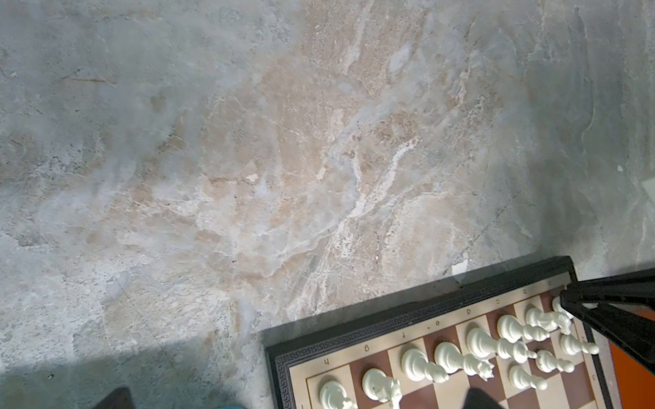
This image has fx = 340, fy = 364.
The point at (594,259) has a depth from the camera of 36.5 centimetres.
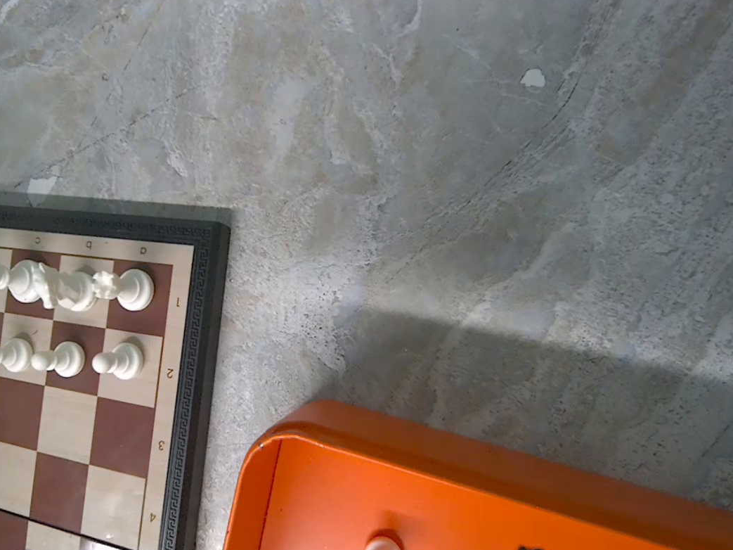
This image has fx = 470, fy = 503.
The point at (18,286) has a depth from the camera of 20.1 centimetres.
